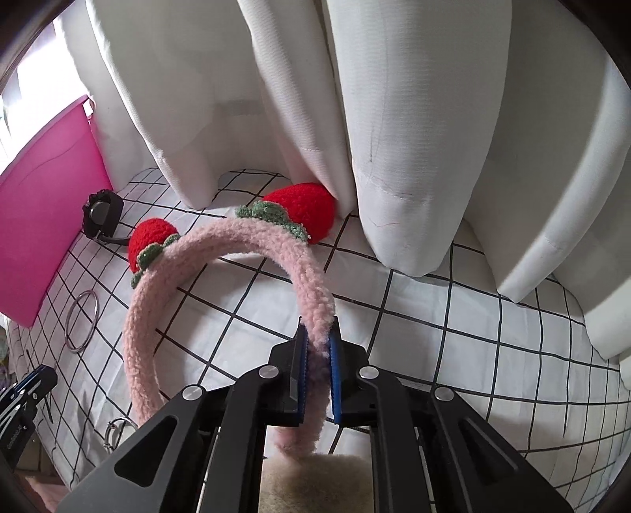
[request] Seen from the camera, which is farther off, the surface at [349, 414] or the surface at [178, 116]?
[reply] surface at [178, 116]
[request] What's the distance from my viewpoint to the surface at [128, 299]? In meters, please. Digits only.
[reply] 0.170
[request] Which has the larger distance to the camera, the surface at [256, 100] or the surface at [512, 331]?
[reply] surface at [256, 100]
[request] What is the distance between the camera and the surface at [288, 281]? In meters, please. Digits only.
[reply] 0.170
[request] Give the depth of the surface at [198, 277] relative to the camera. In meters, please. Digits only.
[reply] 0.178
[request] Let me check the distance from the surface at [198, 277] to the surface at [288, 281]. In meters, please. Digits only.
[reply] 0.075
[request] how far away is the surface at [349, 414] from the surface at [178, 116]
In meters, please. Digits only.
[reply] 0.236
